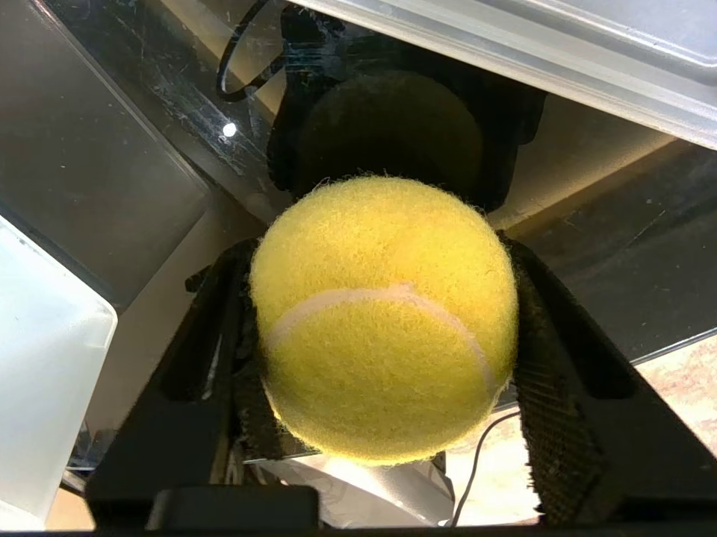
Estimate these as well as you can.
the surface at (680, 223) z distance from camera (inches) = 5.3
nearest to cam (the surface at (659, 71)|the surface at (84, 262)) = surface at (659, 71)
closer one (the surface at (610, 103), the surface at (618, 321)) = surface at (610, 103)
